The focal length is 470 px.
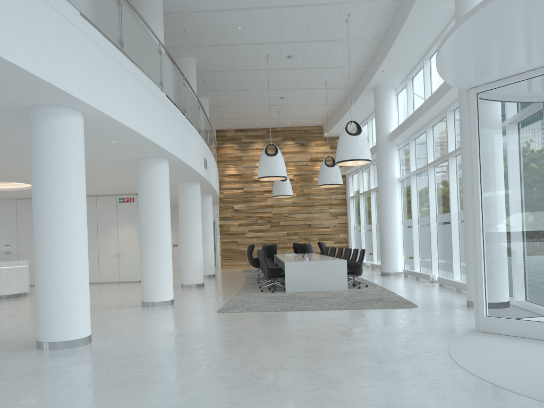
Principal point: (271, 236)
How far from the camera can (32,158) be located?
604cm

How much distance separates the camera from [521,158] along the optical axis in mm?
5598

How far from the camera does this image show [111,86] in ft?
21.9

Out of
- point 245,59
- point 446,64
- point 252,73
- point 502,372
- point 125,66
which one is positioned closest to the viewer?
point 502,372

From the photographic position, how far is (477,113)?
601cm

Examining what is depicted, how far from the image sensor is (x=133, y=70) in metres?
7.50

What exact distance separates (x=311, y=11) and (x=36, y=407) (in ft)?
34.2

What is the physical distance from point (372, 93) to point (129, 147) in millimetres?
9999

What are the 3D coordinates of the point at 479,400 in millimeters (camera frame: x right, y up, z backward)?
(1579, -1242, -3576)

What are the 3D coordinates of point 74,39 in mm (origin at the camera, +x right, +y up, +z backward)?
(-2402, 2392, -5719)

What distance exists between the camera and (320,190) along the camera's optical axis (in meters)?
22.6

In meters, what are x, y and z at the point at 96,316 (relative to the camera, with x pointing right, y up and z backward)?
(-3.24, -1.47, -8.70)

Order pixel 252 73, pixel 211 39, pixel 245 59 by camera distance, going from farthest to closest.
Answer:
pixel 252 73 > pixel 245 59 > pixel 211 39

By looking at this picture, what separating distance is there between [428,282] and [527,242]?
7.22 meters

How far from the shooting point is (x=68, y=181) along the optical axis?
604cm

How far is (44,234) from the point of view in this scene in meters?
5.95

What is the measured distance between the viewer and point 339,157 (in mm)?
11353

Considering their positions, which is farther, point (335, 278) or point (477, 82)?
point (335, 278)

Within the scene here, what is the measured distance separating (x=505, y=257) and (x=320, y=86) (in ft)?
40.9

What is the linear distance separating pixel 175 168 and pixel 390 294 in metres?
5.79

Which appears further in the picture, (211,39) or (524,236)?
(211,39)

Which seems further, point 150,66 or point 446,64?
point 150,66

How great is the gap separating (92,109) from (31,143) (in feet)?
2.89
